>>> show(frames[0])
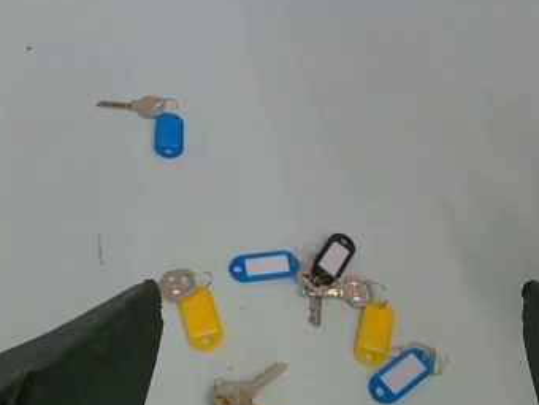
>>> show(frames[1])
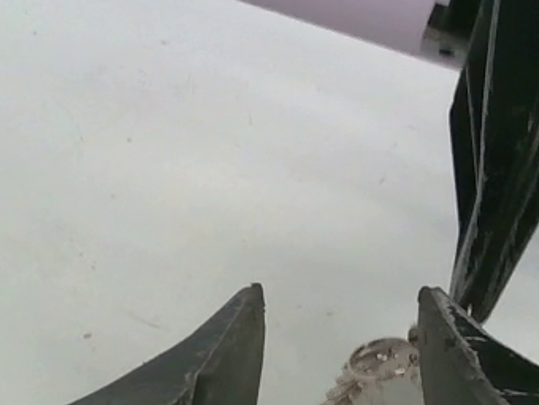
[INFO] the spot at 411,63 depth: 71.1 centimeters
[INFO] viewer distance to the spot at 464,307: 17.7 centimeters
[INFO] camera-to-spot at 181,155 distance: 51.8 centimeters
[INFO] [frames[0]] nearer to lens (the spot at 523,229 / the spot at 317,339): the spot at 317,339
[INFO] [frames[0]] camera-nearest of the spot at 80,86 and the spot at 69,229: the spot at 69,229
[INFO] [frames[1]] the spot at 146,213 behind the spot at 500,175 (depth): 29.3 centimeters
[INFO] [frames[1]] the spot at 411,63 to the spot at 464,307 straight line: 57.8 centimeters
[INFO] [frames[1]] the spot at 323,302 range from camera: 39.7 centimeters
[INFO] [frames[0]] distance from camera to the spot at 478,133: 55.9 centimeters
